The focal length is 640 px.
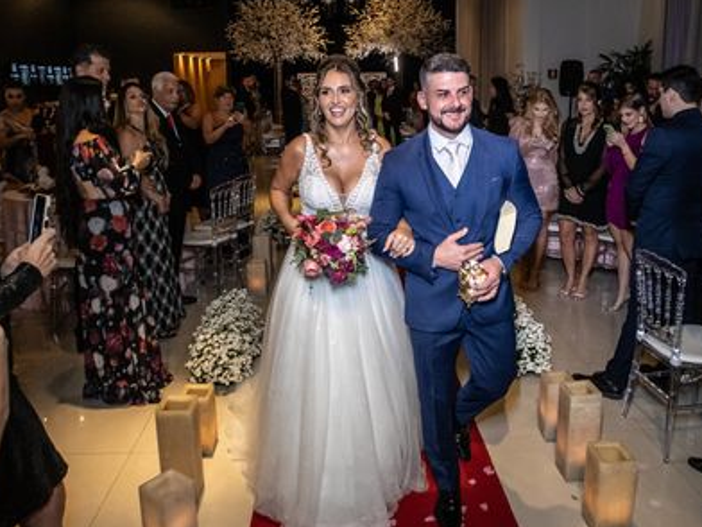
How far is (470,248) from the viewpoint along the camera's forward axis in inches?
93.6

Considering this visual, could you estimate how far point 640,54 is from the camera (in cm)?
958

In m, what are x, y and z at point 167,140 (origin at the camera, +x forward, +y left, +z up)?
(5.29, 1.51, 1.02)

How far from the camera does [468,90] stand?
244cm

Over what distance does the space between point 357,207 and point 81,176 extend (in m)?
1.61

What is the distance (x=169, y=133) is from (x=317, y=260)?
3189mm

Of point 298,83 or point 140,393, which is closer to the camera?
point 140,393

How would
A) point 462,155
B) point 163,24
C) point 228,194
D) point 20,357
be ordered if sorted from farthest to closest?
point 163,24
point 228,194
point 20,357
point 462,155

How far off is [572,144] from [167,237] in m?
3.48

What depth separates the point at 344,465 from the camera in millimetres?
2774

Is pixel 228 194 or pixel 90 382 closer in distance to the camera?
pixel 90 382

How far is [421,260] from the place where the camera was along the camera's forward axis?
8.20ft

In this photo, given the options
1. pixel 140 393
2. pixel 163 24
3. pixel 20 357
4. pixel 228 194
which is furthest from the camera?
pixel 163 24

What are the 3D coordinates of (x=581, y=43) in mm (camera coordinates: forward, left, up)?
(10269, -3867, 3687)

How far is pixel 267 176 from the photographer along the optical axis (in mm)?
12651

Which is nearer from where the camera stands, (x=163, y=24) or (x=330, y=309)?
(x=330, y=309)

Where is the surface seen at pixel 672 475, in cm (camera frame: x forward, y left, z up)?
(323, -163, -107)

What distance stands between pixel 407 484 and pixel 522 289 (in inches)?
132

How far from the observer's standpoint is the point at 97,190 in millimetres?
3633

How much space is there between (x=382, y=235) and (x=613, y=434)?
202 centimetres

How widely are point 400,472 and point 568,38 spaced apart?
9335 millimetres

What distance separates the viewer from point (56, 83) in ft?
46.9

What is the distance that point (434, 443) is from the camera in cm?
274
